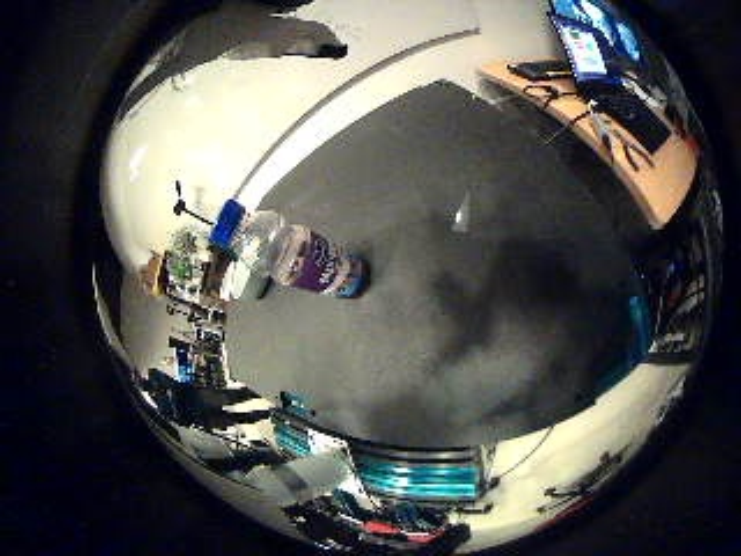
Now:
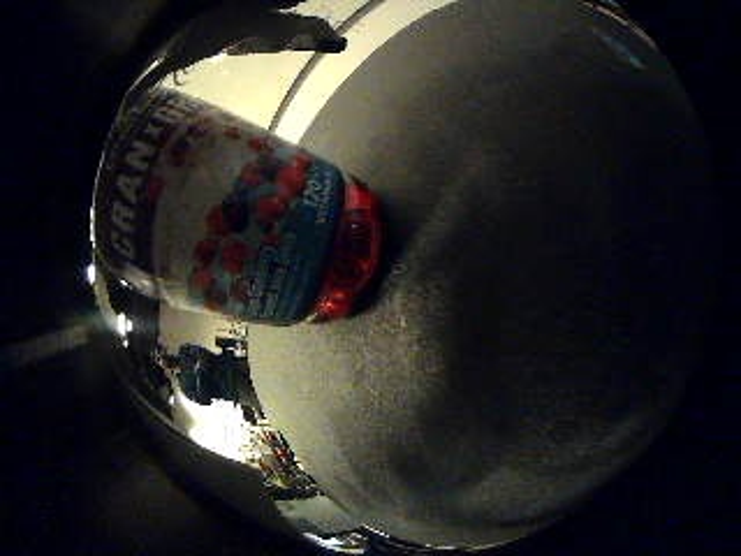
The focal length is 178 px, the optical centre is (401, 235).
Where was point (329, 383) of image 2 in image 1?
[347, 322]
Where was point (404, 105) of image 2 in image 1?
[377, 224]
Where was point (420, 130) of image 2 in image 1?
[382, 243]
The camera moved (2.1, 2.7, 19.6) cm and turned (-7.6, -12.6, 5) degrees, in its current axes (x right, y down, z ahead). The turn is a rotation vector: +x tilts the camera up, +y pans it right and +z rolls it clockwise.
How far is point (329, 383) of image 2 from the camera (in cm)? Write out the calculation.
Same point in image 1: (347, 322)
Lens distortion: too large to triangulate
Estimated depth ~ 6.6 cm
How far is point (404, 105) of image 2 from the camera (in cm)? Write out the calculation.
Same point in image 1: (377, 224)
Lens distortion: too large to triangulate
Estimated depth ~ 9.9 cm
